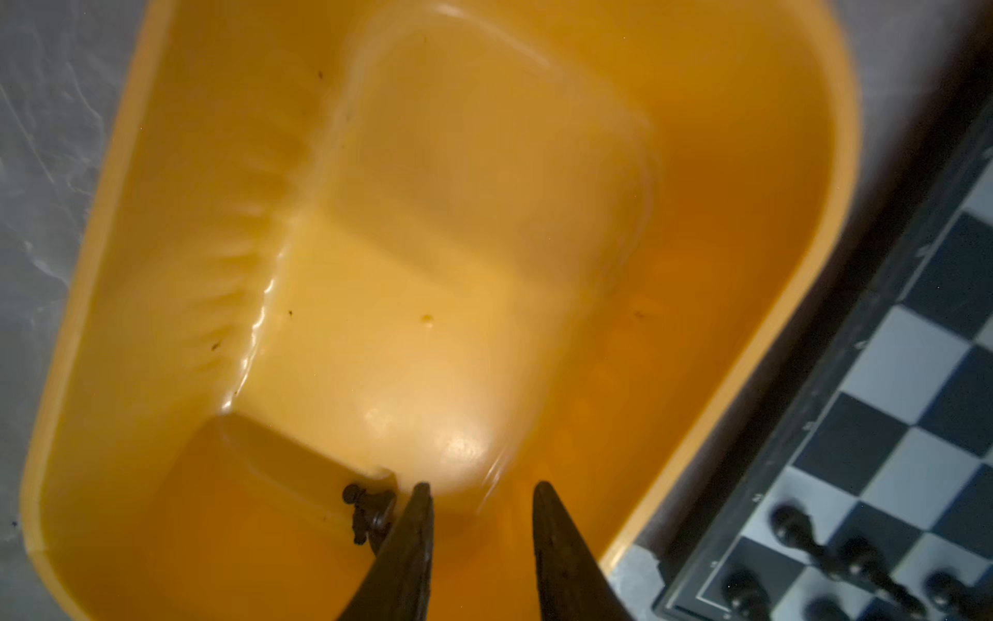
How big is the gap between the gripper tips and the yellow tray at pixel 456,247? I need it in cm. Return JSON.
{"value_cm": 9.2}
